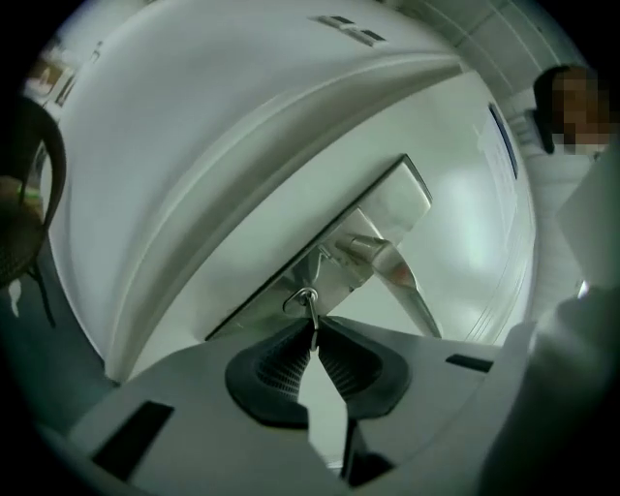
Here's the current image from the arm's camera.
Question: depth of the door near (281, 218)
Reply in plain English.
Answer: 130 millimetres or so.

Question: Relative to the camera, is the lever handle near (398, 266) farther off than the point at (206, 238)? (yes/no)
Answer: No

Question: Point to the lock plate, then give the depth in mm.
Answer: (325, 282), 136 millimetres

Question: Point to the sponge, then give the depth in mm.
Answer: I don't see the sponge anywhere in the frame.

